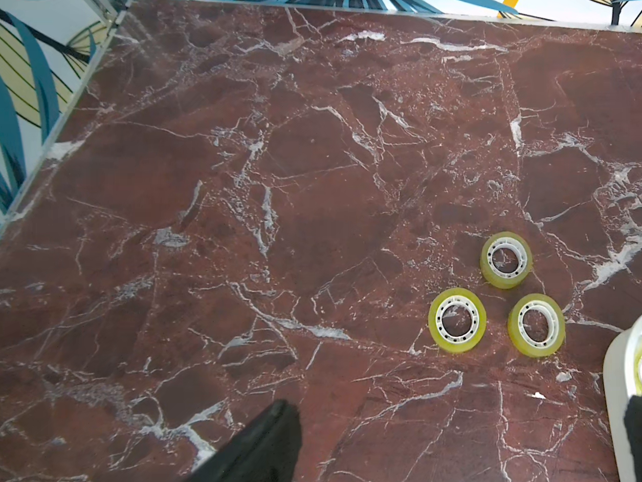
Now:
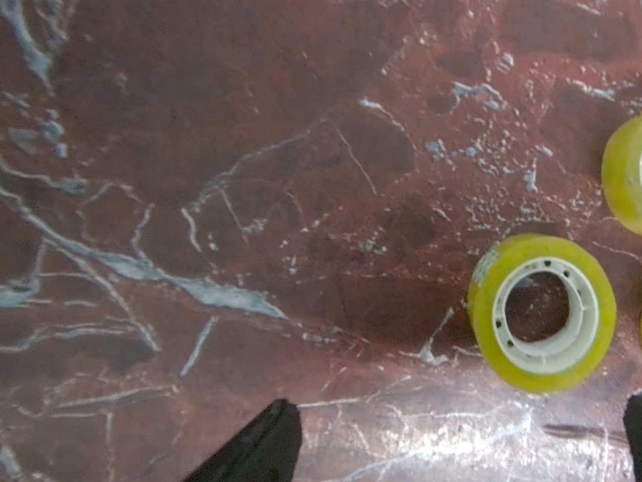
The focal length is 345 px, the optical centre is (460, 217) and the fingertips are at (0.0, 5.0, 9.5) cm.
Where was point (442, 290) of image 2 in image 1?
[417, 321]
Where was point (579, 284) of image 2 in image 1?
[472, 308]
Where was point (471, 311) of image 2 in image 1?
[430, 327]
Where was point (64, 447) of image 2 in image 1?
[252, 408]
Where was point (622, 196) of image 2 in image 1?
[485, 271]
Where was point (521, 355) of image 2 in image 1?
[451, 340]
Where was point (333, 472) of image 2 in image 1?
[371, 412]
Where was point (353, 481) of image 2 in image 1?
[381, 417]
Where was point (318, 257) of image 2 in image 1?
[364, 311]
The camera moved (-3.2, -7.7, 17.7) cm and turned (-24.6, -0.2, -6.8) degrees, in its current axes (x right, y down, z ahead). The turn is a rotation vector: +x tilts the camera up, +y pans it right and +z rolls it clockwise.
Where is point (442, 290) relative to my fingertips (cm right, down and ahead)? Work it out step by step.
Match in image 1: (417, 321)
Lens distortion: small
Without the rotation = (417, 321) rotated by (24.6, 0.2, 6.8) degrees = (417, 164)
Parallax in y = 164 - 290 = -126 px
Pixels from centre = 164 - 217 = -53 px
Depth = (focal length * move down - pixels from centre * move ahead) / parallax = (345 * (-7.7) - (-53) * 17.7) / (-126) = (-2656.5 - (-938.1)) / (-126) = -1718.4 / (-126) = 13.6 cm
Right of the camera ≈ -0.7 cm
Down from the camera ≈ 2.7 cm
From the fingertips = (right, down, depth) - fingertips = (-0.7, 2.7, 13.6) - (0.0, 5.0, 9.5) = (-0.7, -2.3, 4.1) cm
Between the fingers? no
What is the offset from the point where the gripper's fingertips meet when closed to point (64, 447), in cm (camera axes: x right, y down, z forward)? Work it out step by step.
Match in image 1: (252, 408)
Lens distortion: small
Without the rotation = (252, 408) rotated by (24.6, 0.2, 6.8) degrees = (266, 222)
Parallax in y = 222 - 447 = -225 px
Pixels from centre = 222 - 217 = 5 px
Depth = (focal length * move down - pixels from centre * move ahead) / parallax = (345 * (-7.7) - 5 * 17.7) / (-225) = (-2656.5 - 88.5) / (-225) = -2745 / (-225) = 12.2 cm
Right of the camera ≈ -14.1 cm
Down from the camera ≈ 7.7 cm
From the fingertips = (right, down, depth) - fingertips = (-14.1, 7.7, 12.2) - (0.0, 5.0, 9.5) = (-14.1, 2.7, 2.7) cm
Between the fingers? no
